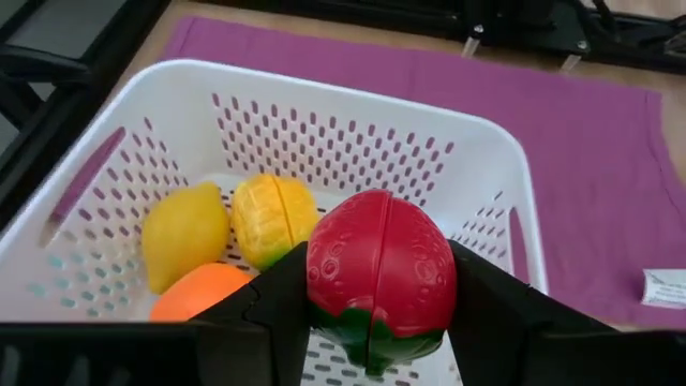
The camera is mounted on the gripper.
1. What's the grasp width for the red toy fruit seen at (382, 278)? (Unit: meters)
0.035 m
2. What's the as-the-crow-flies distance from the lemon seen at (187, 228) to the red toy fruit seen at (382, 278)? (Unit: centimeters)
12.8 cm
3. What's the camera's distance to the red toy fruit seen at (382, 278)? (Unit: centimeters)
7.3 cm
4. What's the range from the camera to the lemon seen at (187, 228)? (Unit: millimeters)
169 mm
